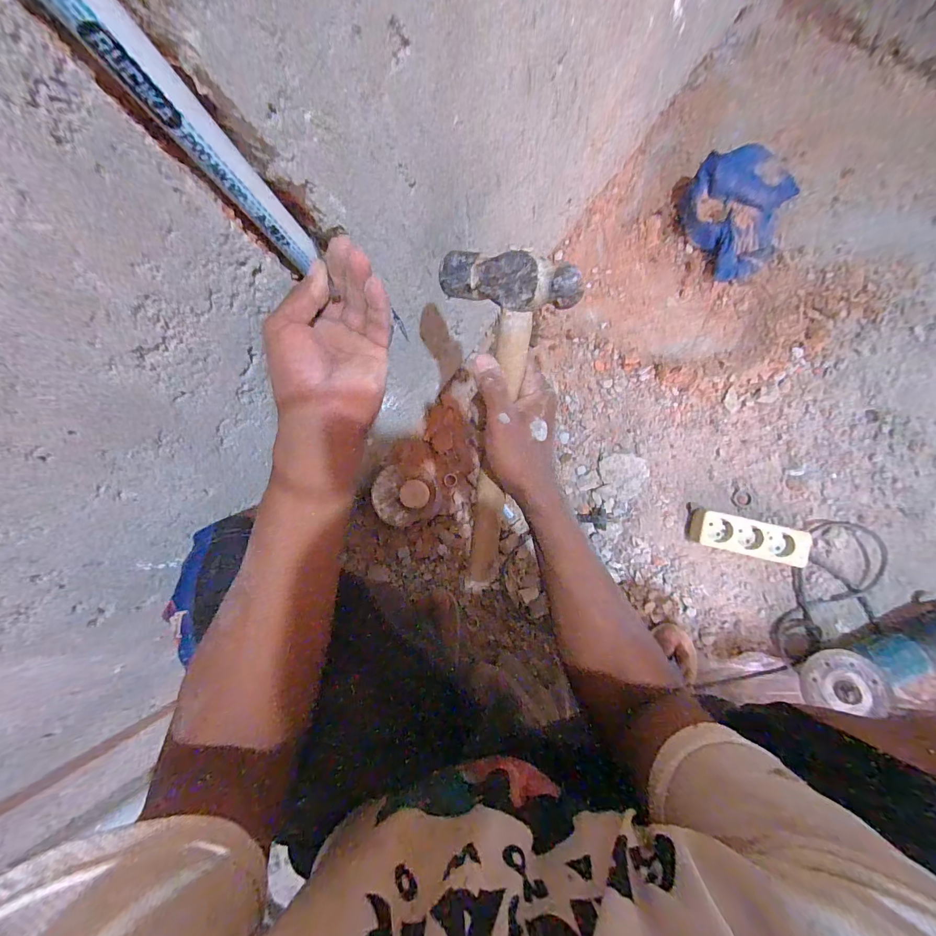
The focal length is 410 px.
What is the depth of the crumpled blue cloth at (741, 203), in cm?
66.7
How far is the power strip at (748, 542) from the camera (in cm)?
63.7
